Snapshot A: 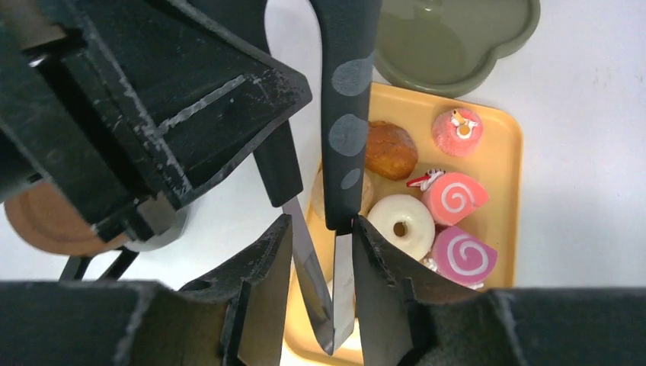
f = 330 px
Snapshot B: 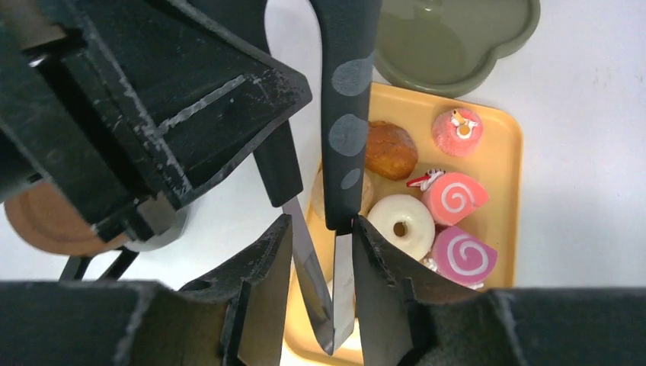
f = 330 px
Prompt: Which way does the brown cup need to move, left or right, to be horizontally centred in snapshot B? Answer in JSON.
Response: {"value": "right"}

